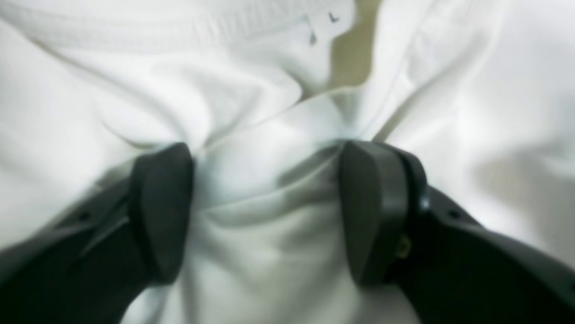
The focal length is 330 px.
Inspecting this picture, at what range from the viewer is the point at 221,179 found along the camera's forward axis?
0.101 meters

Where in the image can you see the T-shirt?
[244, 101]

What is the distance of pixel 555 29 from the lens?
15.5cm

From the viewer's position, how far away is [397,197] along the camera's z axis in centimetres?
7.8

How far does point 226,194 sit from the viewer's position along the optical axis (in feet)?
0.331
